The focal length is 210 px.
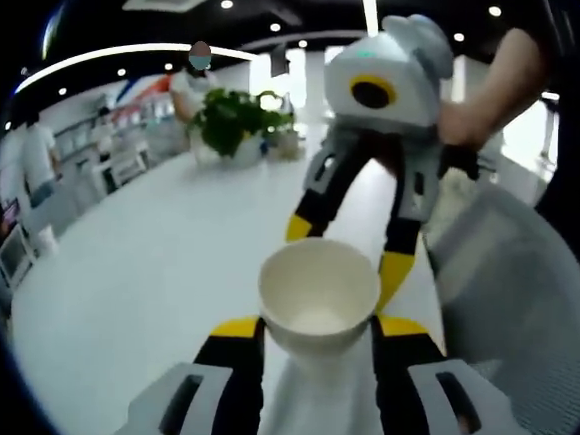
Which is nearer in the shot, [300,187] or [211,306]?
[211,306]

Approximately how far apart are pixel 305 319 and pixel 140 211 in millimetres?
621

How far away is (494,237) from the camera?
0.19 meters

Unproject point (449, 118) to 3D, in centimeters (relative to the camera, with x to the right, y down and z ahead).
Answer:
(11.8, -7.9, 11.6)

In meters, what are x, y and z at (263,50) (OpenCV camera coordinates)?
(-0.798, -4.171, 4.099)

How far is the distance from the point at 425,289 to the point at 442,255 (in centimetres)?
8.5

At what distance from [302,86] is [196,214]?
5066 mm

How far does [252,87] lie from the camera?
4.66 metres

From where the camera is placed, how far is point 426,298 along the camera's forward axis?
22.8cm

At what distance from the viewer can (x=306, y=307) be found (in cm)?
13.8

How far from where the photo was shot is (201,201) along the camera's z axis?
1.759 feet

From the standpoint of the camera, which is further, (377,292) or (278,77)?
(278,77)

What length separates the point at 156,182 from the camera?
754 millimetres

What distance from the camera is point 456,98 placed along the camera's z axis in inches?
124.14

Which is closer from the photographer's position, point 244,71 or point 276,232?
point 276,232

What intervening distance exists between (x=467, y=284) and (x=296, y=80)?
5.39m

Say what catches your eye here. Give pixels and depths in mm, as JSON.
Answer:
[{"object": "paper cup", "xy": [319, 297], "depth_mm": 143}, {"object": "white table", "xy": [151, 281], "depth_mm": 293}]

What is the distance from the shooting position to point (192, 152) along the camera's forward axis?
1174 millimetres
